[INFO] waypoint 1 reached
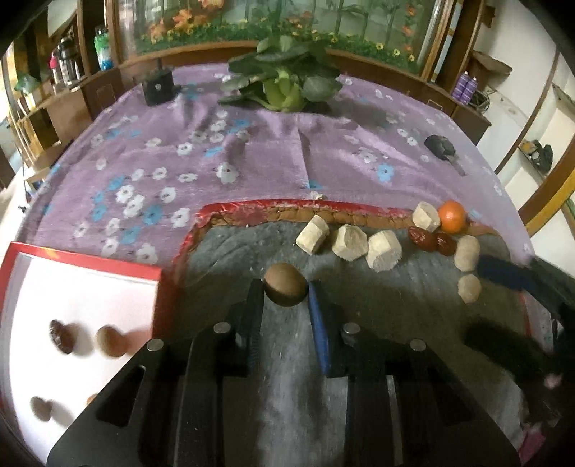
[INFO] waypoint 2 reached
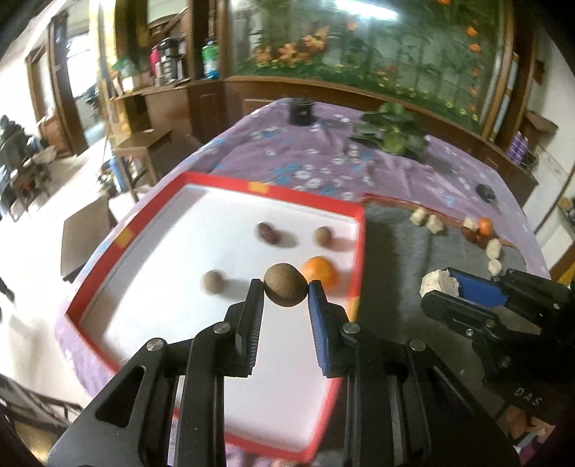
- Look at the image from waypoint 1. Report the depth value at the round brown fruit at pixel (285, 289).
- Estimated at 11.3 centimetres.
